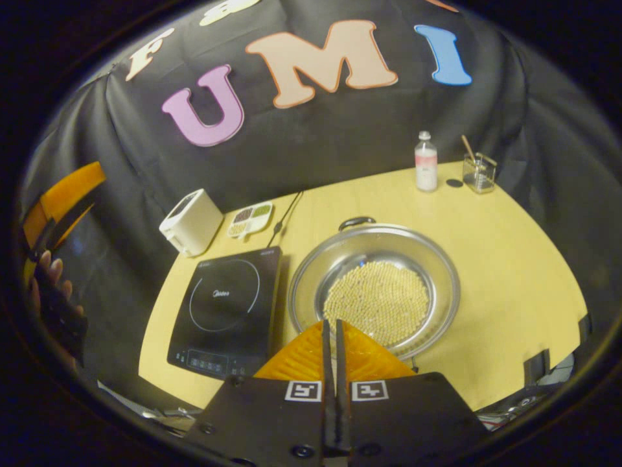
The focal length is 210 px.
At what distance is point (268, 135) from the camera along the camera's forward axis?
56.7cm

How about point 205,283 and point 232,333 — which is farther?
point 205,283

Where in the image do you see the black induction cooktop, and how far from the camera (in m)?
(225, 311), 0.358 m

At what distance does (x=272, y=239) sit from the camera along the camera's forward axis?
529 mm

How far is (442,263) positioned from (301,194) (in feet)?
1.823

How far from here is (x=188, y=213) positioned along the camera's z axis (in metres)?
0.574

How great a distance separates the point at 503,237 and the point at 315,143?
595 millimetres

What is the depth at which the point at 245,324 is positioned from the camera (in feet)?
1.072

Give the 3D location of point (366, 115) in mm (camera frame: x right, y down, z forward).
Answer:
(153, -397, 504)

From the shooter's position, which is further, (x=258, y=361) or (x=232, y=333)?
(x=232, y=333)

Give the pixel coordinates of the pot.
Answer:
(374,285)

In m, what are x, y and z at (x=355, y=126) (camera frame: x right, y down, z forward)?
(0.125, -0.363, 0.537)

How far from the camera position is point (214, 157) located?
613 mm

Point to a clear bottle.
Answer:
(426, 162)

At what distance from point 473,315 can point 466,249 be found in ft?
0.545

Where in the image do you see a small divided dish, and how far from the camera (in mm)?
(249, 218), 669 mm

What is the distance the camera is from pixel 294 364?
3.34 inches

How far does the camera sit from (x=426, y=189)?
1.682ft

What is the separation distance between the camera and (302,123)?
53.7 centimetres

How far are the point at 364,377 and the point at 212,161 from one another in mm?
753

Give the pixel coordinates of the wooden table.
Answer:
[517,259]

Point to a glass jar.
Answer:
(477,174)

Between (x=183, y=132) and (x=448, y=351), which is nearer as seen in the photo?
(x=448, y=351)
